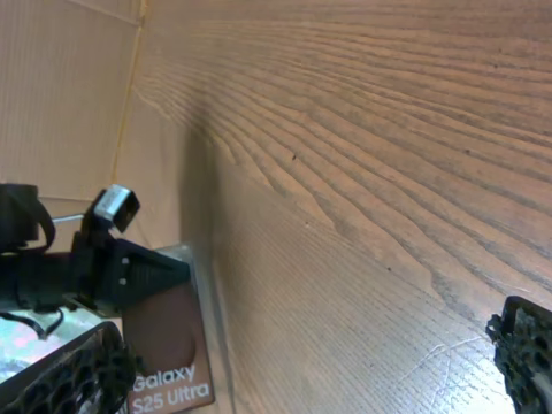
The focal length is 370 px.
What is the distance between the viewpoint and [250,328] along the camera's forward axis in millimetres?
333

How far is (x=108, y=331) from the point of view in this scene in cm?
9.0

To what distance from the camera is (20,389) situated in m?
0.066

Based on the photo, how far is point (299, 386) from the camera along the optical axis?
27.2 cm

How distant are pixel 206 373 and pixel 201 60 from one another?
14.38 inches

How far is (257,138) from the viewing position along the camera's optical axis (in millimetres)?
349

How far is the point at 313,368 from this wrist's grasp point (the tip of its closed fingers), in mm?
186

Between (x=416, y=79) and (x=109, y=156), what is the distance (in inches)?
29.41

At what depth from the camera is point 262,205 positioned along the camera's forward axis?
333 mm

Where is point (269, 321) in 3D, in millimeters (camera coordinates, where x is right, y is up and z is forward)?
(-5, -95, 310)

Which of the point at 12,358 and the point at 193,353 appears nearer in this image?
the point at 193,353

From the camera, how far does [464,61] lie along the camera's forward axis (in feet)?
0.609

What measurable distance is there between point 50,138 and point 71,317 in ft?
1.661

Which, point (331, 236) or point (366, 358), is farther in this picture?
point (331, 236)

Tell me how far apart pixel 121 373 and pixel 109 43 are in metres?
0.777

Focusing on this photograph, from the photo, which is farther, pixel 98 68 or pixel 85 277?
pixel 98 68

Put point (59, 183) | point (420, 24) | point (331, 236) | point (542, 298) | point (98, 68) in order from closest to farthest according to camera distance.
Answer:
point (542, 298) → point (420, 24) → point (331, 236) → point (98, 68) → point (59, 183)

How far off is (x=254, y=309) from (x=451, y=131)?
22.1 centimetres

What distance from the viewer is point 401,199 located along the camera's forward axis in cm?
21.2

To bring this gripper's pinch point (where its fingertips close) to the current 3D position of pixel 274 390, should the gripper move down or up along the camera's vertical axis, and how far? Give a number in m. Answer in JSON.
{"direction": "down", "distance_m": 0.111}

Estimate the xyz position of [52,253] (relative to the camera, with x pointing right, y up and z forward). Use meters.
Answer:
(-0.210, -0.044, 0.363)

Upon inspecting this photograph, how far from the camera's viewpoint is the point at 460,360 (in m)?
0.176

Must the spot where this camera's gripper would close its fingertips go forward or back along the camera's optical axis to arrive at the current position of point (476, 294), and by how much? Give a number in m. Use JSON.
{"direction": "forward", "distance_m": 0.078}

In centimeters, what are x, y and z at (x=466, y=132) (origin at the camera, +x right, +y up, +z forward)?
(9.6, 3.8, 18.2)

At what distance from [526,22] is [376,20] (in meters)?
0.097

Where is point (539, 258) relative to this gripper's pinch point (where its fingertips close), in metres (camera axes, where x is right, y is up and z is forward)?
(0.107, 0.013, 0.057)

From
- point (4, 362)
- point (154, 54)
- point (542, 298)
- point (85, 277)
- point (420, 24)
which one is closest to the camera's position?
point (542, 298)
